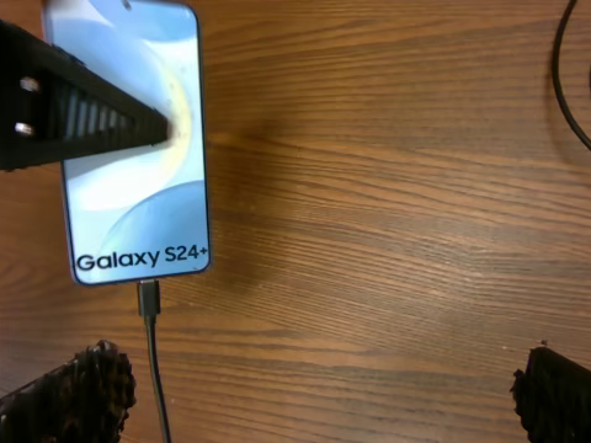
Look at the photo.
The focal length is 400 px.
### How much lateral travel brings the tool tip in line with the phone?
left by 0.111 metres

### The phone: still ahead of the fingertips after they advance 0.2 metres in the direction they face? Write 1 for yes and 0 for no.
0

